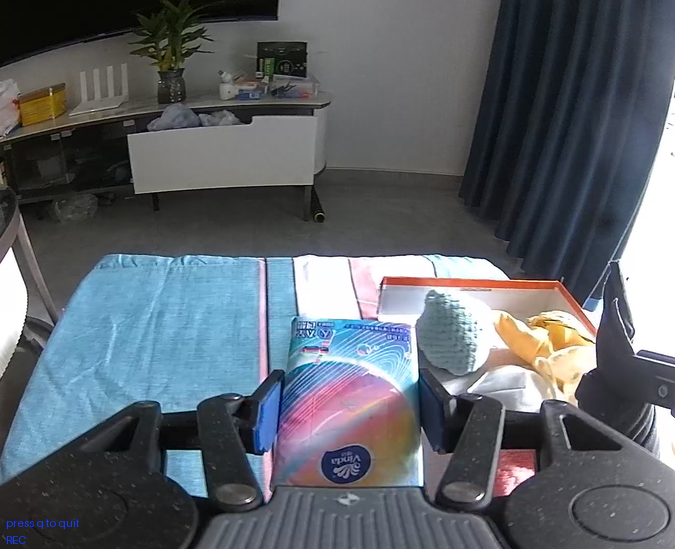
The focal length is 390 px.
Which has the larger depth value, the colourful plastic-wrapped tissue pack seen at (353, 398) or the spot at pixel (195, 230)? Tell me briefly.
The spot at pixel (195, 230), I'd say.
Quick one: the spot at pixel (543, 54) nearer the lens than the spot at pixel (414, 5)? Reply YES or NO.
YES
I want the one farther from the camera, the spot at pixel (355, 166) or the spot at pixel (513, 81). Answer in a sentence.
The more distant is the spot at pixel (355, 166).
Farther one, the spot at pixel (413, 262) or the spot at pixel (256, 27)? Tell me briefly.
The spot at pixel (256, 27), by depth.
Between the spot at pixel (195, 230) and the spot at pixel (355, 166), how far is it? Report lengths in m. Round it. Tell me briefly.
Somewhere around 0.8 m.
